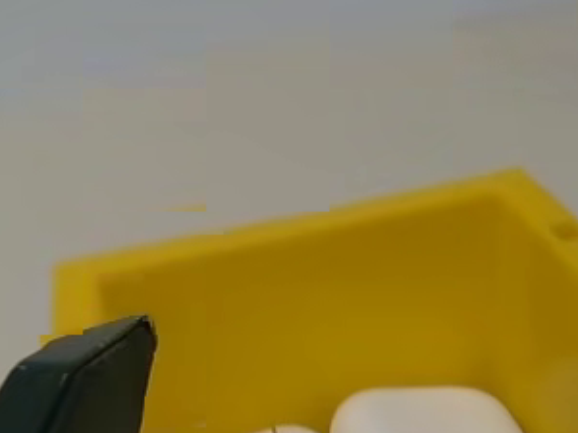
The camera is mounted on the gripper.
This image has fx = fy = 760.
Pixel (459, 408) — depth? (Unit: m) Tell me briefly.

Pixel (459, 408) has a depth from the camera of 0.206 m.

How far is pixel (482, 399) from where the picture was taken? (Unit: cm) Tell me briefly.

In this image, the depth of pixel (482, 399) is roughly 20.9 cm.

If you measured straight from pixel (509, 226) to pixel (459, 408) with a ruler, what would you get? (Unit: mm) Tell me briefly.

Between pixel (509, 226) and pixel (459, 408), the distance is 53 mm.

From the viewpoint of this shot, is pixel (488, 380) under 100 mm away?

no

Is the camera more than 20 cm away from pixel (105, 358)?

no

